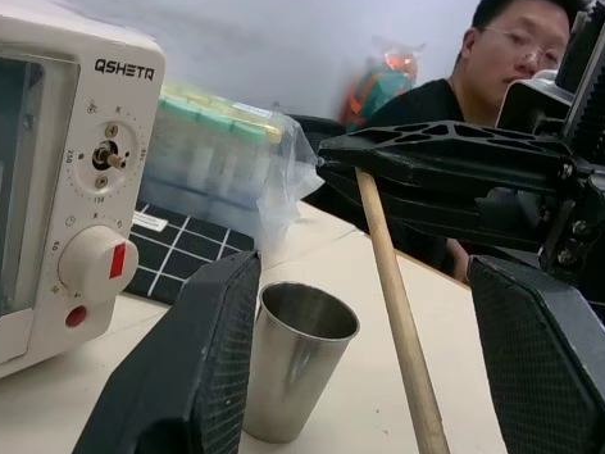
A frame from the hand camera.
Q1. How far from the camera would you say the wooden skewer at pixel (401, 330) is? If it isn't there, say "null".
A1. approx. 9.8 cm

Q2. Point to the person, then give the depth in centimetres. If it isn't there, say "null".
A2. (523, 46), 86.4 cm

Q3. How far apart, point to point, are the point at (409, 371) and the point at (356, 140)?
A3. approx. 8.4 cm

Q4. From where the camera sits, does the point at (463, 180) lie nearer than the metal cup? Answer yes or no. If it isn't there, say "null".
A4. yes

